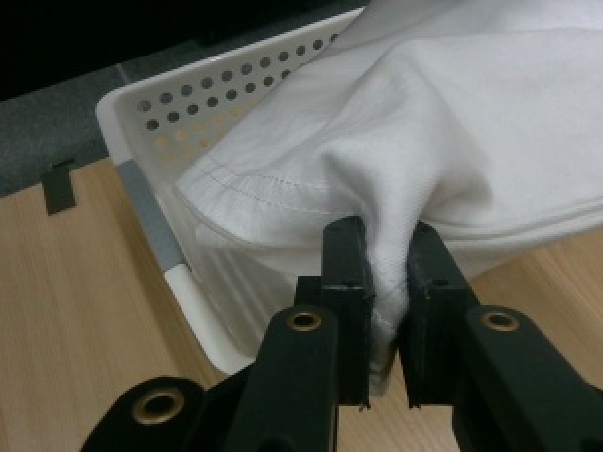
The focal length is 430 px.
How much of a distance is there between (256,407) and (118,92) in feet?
0.895

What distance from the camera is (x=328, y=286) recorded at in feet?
0.251

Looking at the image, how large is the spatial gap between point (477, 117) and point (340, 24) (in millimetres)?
235

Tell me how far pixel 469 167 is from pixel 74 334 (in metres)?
0.265

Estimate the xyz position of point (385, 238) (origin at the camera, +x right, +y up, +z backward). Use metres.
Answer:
(0.018, -0.003, -0.090)

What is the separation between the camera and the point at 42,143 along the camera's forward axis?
1.337 m

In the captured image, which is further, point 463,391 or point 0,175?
point 0,175

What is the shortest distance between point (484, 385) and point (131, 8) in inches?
46.54

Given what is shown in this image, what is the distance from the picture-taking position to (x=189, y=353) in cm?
26.4

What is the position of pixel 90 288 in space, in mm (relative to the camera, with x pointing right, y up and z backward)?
(-138, -41, -297)

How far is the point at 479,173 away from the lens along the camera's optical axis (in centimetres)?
10.8

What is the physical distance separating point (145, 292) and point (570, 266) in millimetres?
284

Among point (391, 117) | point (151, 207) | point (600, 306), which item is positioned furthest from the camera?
point (600, 306)

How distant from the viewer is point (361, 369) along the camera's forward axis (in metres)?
0.079

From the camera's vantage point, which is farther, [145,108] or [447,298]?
[145,108]

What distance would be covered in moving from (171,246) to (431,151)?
147 millimetres

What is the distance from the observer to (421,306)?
0.251 ft

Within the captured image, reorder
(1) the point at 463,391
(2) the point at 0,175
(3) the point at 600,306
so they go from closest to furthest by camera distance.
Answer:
(1) the point at 463,391 → (3) the point at 600,306 → (2) the point at 0,175

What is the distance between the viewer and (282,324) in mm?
69

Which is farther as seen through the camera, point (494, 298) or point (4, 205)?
point (4, 205)

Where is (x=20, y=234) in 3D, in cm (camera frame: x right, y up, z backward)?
(-20.1, -0.6, -32.8)

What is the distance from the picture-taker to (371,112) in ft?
0.376

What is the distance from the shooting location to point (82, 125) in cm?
137.5
